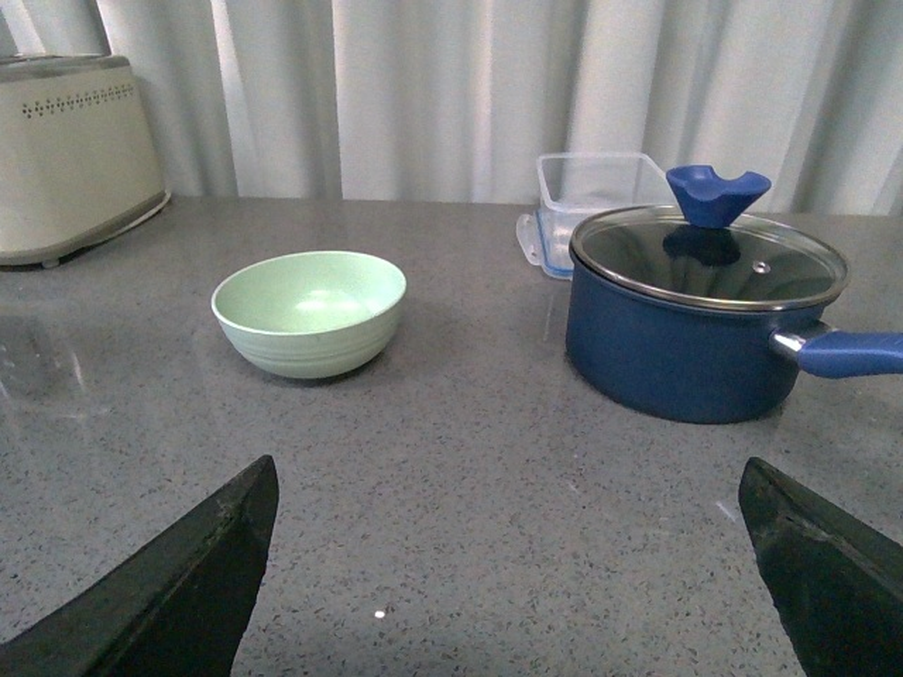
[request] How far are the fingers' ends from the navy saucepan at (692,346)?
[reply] About 25.8cm.
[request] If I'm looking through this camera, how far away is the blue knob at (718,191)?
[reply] Roughly 33.8cm from the viewpoint.
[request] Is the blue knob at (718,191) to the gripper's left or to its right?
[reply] That's right.
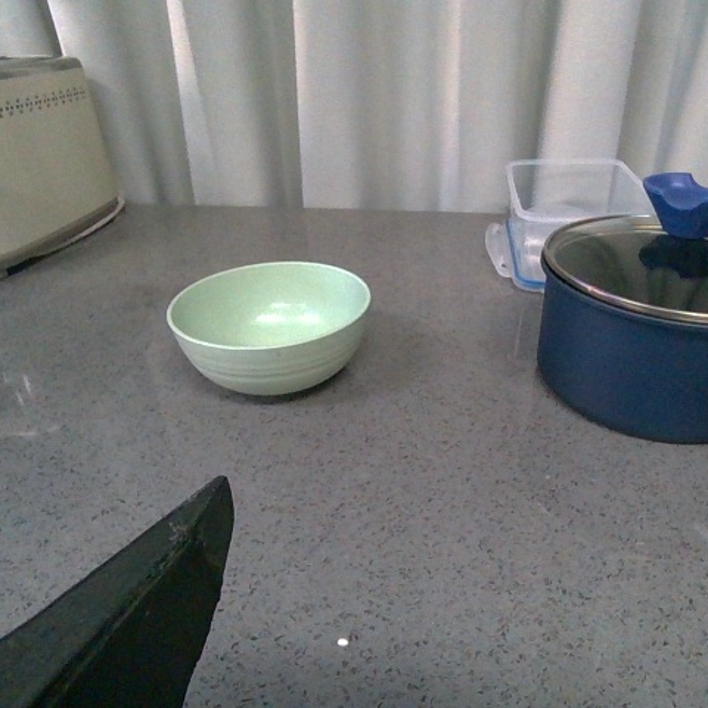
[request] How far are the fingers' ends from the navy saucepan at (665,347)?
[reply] About 25.4cm.
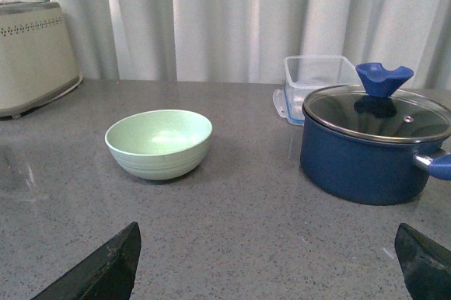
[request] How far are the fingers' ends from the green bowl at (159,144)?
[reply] About 37.3cm.
